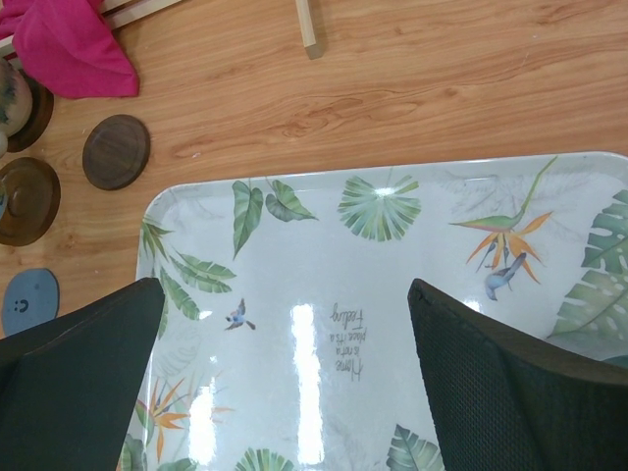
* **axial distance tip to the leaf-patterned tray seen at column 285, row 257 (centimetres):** 15.4
